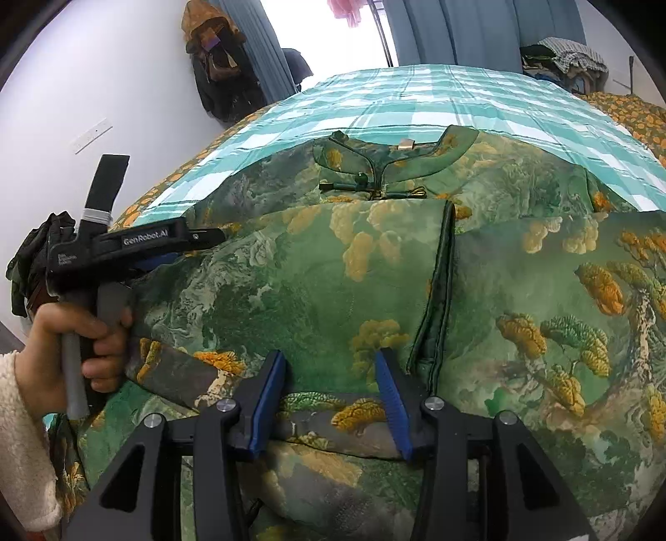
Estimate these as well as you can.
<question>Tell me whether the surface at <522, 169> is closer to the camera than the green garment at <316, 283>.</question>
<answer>Nope</answer>
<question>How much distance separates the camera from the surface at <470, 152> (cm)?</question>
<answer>About 17.7 centimetres</answer>
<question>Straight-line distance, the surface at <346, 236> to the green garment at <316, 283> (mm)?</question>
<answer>About 27 millimetres</answer>
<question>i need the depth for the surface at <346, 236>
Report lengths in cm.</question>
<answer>About 12.2 centimetres</answer>
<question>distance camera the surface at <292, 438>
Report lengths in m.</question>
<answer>About 0.087 metres</answer>
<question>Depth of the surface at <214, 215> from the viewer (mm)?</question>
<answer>About 226 millimetres</answer>
